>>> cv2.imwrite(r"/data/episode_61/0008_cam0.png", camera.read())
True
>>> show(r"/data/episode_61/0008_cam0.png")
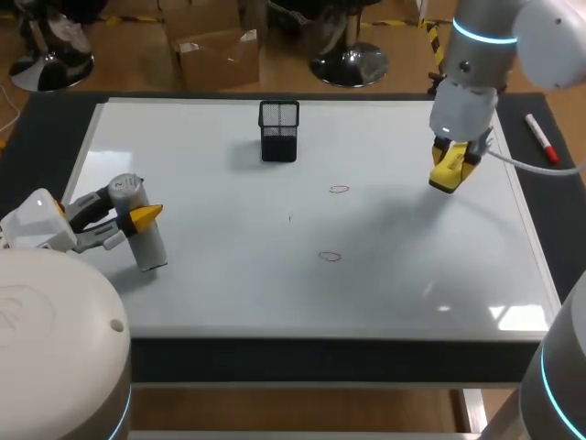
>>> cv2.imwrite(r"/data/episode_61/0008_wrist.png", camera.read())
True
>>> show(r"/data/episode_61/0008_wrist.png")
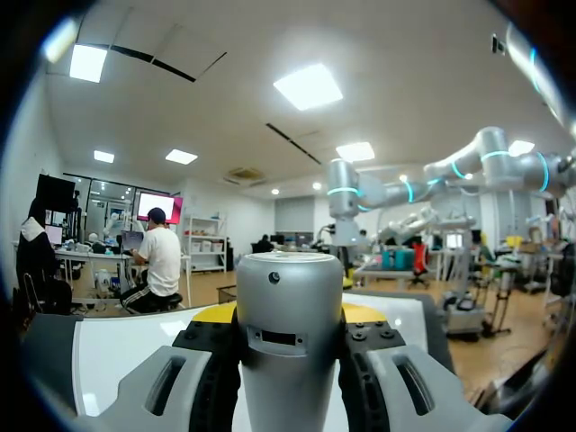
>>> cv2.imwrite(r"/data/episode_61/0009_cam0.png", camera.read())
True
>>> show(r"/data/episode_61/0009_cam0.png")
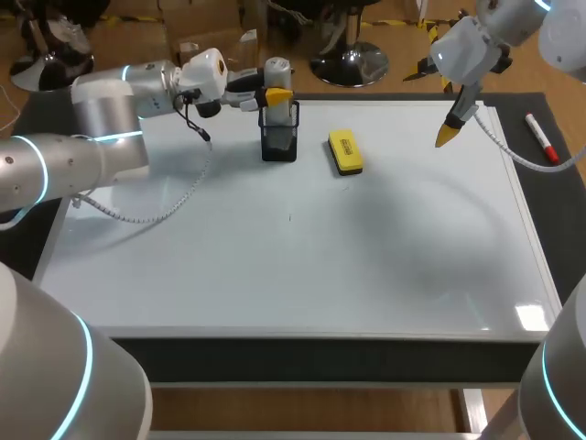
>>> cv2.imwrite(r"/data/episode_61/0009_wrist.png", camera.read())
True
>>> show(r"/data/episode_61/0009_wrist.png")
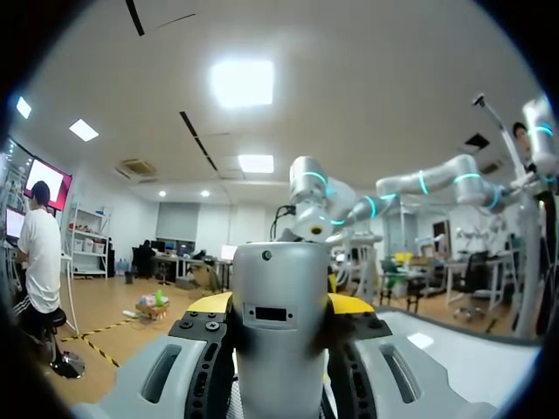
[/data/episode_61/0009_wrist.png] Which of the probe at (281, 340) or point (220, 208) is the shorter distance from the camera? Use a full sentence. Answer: Comparing the probe at (281, 340) and point (220, 208), the smaller distance from the camera belongs to the probe at (281, 340).
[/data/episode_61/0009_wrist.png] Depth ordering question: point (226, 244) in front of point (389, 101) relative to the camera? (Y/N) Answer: N.
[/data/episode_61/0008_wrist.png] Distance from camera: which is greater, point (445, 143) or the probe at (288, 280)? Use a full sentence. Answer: Between point (445, 143) and the probe at (288, 280), the more distant from the lens is point (445, 143).
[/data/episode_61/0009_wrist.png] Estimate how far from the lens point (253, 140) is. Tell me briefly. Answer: The distance from the camera to point (253, 140) is 2.61 m.
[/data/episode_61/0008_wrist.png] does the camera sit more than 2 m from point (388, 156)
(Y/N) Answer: Y.
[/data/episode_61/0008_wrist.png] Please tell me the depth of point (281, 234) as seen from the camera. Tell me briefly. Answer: Point (281, 234) lies at roughly 6.06 m from the camera.
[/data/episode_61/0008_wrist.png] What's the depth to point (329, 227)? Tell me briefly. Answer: The distance between the lens and point (329, 227) is 0.58 m.
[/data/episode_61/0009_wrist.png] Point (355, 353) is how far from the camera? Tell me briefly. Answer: The camera sees point (355, 353) at a depth of 0.05 m.
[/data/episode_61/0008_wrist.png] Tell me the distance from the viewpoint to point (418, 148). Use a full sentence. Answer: Seen from the camera, point (418, 148) lies at a depth of 2.74 m.
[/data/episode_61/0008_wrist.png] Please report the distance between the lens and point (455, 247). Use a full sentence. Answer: From where the picture was taken, point (455, 247) is about 3.18 m away.
